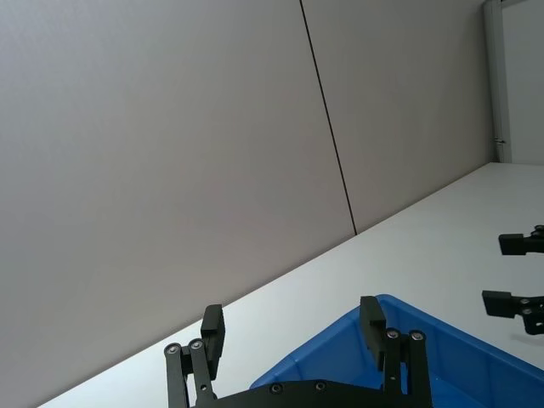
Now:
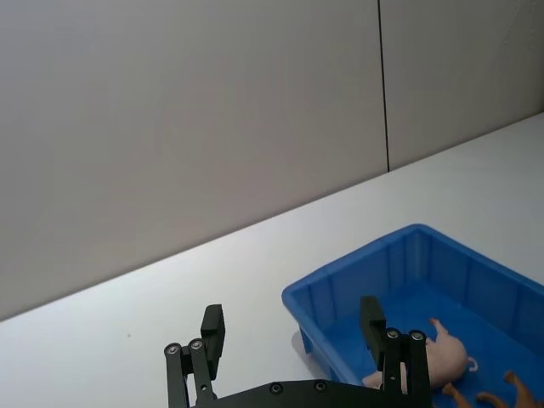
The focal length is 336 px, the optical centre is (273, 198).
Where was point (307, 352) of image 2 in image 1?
out of view
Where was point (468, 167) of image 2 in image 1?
[430, 222]
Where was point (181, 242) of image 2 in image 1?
[150, 336]
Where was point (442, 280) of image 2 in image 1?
hidden
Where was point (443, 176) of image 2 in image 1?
[407, 234]
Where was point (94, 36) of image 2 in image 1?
[49, 142]
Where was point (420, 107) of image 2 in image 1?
[375, 170]
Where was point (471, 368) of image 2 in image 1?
out of view
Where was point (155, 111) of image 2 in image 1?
[114, 206]
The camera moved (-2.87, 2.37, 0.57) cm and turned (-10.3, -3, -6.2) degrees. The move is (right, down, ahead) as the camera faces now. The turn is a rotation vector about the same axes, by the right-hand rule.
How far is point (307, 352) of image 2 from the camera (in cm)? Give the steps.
Match in image 1: out of view, so can't triangulate
Depth by eye ≈ 32.9 cm
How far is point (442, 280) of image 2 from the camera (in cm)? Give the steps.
Match in image 1: hidden, so can't triangulate
Depth by eye ≈ 35.1 cm
